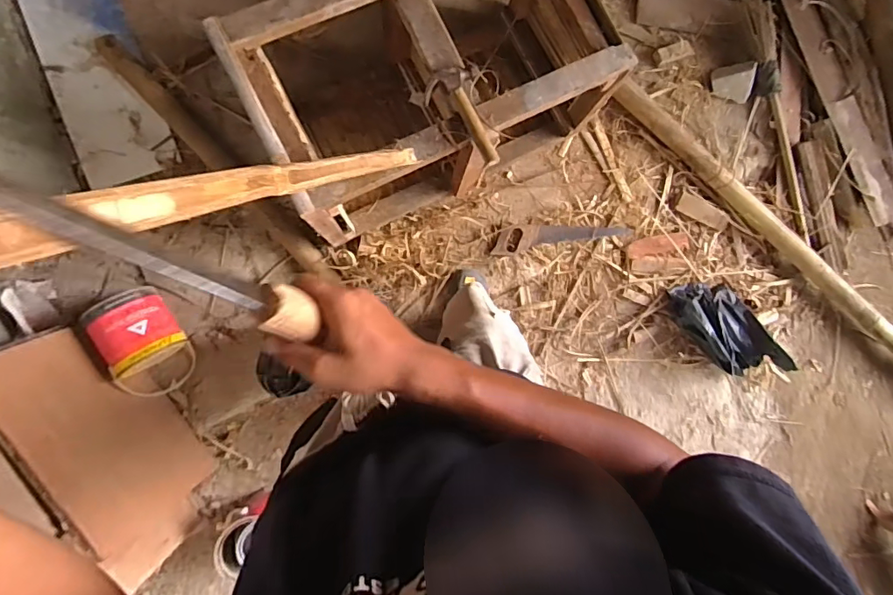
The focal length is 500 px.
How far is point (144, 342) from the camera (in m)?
1.122
